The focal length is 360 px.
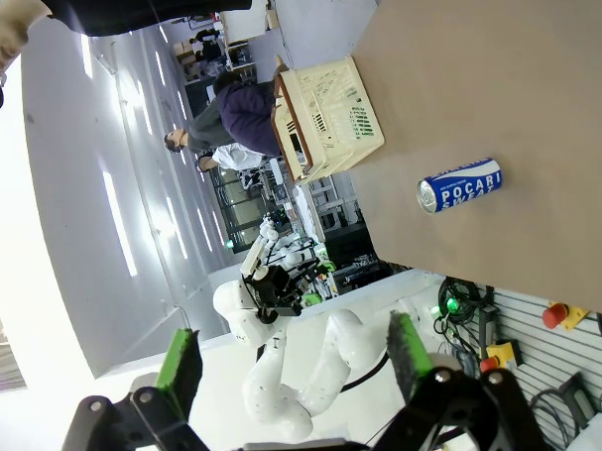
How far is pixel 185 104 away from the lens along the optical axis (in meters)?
6.140

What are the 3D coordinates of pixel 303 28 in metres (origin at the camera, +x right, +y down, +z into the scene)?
(0.040, -2.540, 4.110)

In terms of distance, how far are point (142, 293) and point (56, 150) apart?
5.170ft

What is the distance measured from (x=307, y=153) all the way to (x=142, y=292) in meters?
2.883

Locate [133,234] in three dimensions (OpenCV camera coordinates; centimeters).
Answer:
(-171.6, 8.6, 337.8)

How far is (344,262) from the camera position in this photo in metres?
4.099

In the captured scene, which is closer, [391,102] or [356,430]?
[391,102]

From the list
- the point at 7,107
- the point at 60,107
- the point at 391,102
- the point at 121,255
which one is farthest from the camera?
the point at 121,255

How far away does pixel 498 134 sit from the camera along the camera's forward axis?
462 millimetres

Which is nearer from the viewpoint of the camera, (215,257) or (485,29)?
(485,29)

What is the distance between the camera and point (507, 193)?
486mm

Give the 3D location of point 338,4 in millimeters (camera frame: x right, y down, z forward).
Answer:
(347, -2038, 2836)

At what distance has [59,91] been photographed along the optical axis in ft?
7.725

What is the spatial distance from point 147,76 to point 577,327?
6098mm

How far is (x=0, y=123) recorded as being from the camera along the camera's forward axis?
1.719m

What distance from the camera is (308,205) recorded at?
335.9 centimetres

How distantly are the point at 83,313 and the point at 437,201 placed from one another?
2.385 metres

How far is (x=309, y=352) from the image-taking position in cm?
200.6

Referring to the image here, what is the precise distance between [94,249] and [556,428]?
296.1cm

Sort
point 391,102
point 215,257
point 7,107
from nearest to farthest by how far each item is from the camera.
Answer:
point 391,102, point 7,107, point 215,257

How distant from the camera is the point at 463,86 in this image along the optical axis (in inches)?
19.69

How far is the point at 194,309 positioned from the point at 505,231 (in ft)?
14.624
